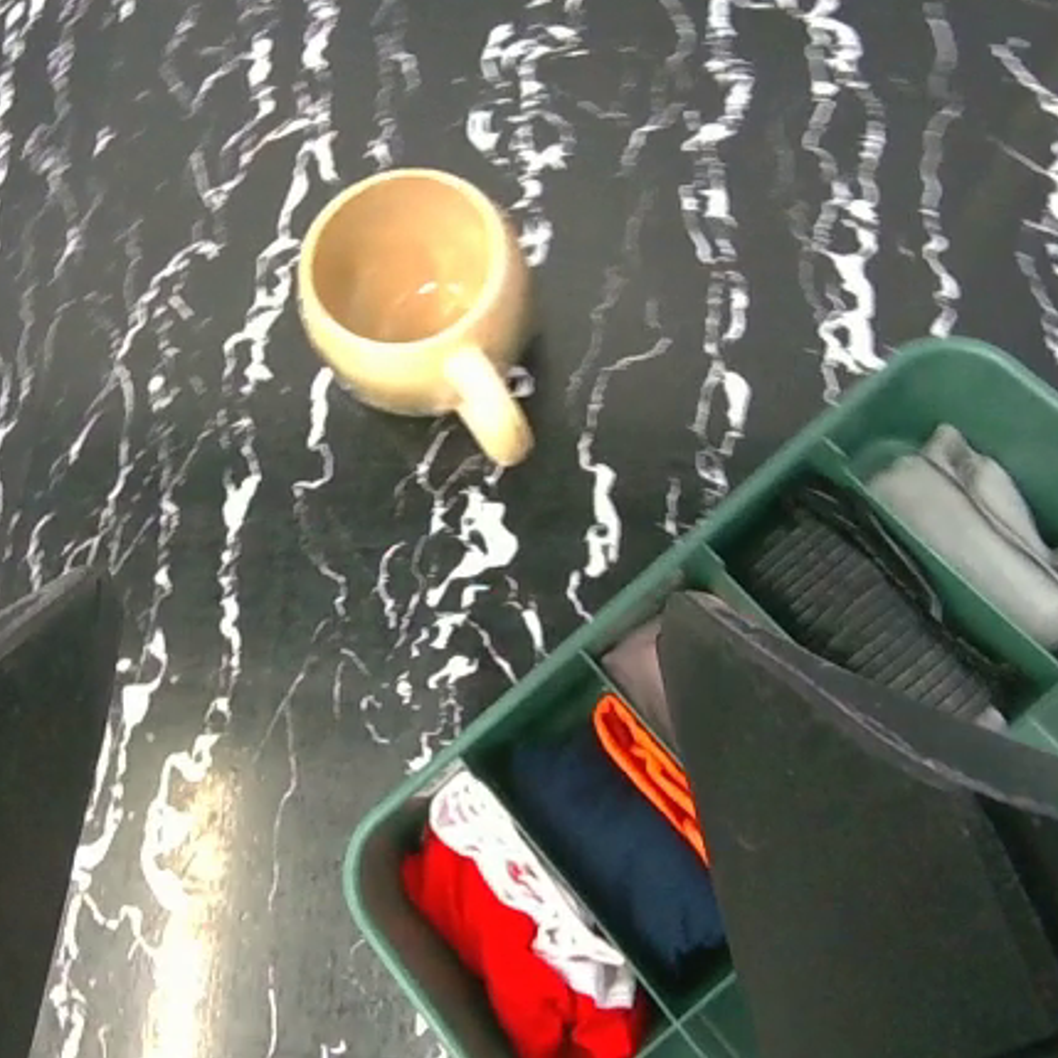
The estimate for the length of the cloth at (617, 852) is 4 inches.
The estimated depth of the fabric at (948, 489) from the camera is 14 inches.
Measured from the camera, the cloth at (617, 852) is 14 inches away.
